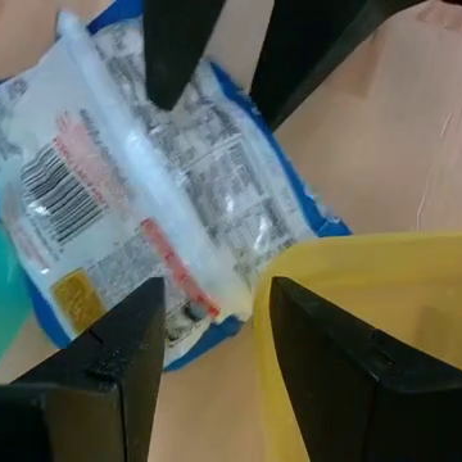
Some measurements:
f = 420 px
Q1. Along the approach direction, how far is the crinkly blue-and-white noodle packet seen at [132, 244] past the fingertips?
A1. ~2.8 cm

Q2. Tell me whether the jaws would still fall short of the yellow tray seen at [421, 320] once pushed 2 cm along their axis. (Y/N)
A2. Y

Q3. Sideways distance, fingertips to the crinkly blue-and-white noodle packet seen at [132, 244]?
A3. left by 2.8 cm

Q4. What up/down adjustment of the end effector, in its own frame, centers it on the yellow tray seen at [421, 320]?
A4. down by 3.4 cm

